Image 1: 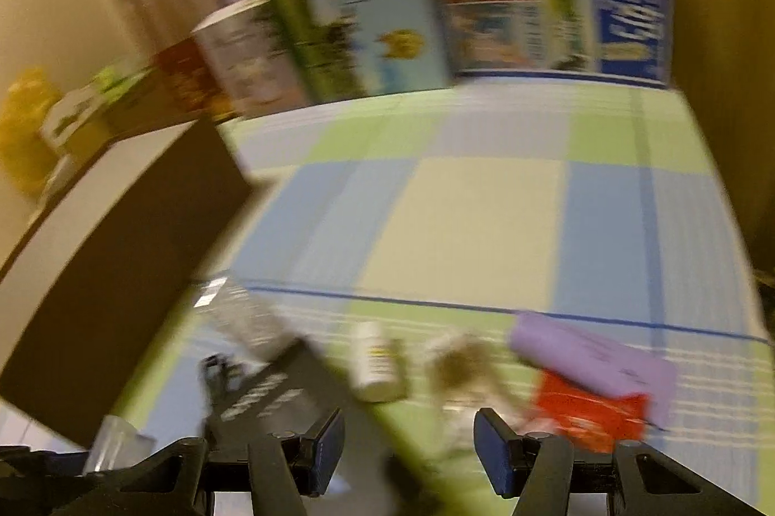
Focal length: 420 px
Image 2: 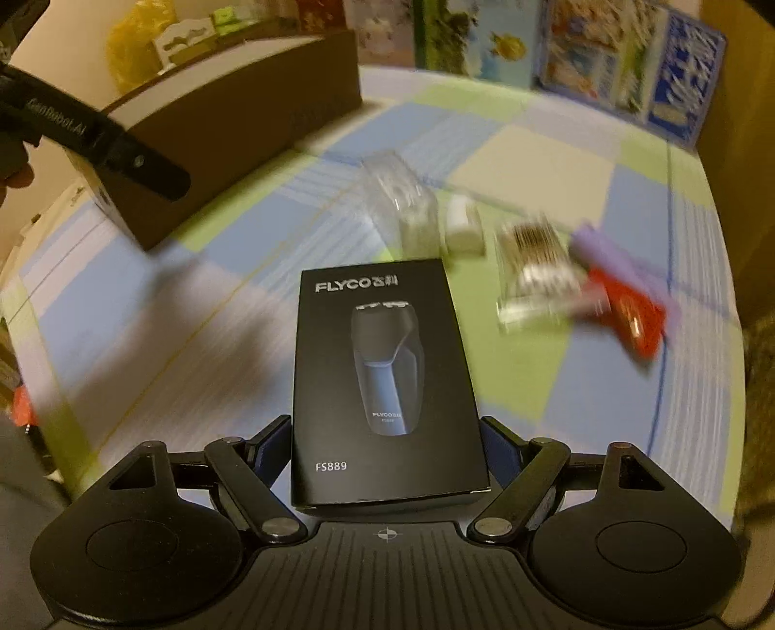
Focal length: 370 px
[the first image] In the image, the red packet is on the right.
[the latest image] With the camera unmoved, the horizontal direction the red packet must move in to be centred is left.
